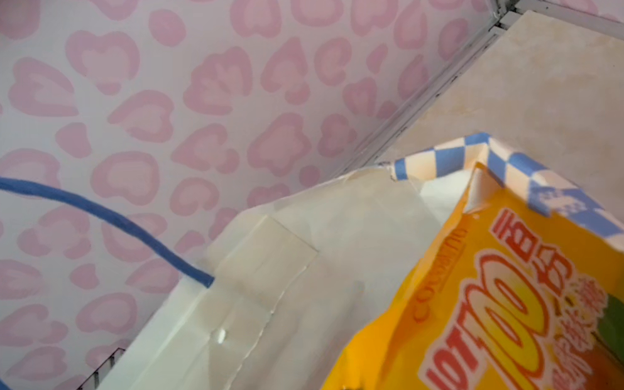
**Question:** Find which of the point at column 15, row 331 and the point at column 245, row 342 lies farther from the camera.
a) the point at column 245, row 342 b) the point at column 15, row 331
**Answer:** b

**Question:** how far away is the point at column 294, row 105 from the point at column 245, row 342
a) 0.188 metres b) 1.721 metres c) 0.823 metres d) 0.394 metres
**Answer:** d

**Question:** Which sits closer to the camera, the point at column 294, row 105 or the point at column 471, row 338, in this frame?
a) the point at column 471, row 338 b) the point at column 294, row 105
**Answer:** a

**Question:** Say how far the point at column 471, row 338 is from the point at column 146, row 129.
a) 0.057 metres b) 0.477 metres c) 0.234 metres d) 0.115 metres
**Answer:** b

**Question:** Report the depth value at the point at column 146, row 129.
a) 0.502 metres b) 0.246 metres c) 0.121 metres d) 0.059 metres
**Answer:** a

